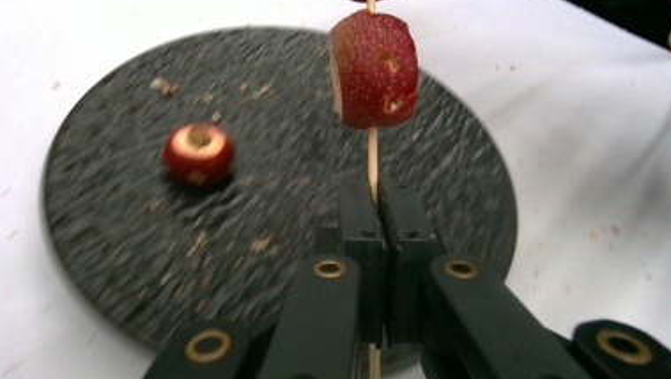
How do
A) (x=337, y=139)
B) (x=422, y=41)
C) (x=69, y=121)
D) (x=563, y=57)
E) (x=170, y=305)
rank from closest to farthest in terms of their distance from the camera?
(x=170, y=305) < (x=69, y=121) < (x=337, y=139) < (x=422, y=41) < (x=563, y=57)

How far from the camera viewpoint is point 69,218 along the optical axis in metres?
0.14

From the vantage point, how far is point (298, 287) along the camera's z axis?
67mm

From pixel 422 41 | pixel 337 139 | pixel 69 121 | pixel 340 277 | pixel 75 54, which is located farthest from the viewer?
pixel 422 41

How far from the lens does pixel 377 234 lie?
8.0cm

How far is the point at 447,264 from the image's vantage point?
73mm

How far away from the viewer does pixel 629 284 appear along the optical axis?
19.1 cm

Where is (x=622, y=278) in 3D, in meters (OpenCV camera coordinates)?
(0.144, 0.045, 0.193)

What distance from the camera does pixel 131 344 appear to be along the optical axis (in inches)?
5.37

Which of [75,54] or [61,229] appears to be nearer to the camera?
[61,229]

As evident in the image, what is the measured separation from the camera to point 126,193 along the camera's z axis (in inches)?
6.17

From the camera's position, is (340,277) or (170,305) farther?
(170,305)

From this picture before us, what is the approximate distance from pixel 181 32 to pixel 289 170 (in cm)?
14.7

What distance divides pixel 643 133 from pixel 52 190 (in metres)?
0.36

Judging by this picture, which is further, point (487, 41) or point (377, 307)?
point (487, 41)

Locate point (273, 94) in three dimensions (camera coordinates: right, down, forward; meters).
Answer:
(-0.036, -0.054, 0.220)

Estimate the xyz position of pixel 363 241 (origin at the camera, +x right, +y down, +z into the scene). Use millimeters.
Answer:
(6, 11, 79)

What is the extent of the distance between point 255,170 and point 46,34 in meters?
0.17

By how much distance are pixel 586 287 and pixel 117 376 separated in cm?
20.4

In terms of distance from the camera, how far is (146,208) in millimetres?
156

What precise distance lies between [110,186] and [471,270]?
0.14 metres

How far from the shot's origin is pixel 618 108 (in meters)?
0.30
